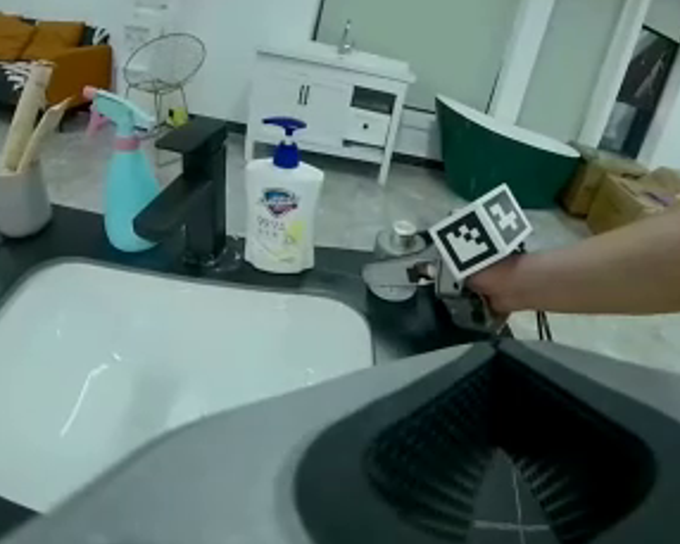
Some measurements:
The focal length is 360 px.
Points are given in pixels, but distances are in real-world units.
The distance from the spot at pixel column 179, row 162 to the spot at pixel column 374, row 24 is 1.74m.
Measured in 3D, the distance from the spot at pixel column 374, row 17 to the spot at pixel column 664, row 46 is 2.96m.
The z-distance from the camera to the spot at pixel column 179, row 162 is 2.35m.
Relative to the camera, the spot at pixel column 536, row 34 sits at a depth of 2.12m.
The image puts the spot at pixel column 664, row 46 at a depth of 2.04m.
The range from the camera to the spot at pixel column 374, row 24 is 2.40m.
